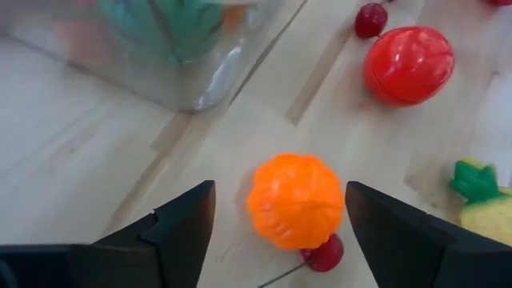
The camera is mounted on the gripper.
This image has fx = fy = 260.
width across the orange toy fruit ... 4.8 cm
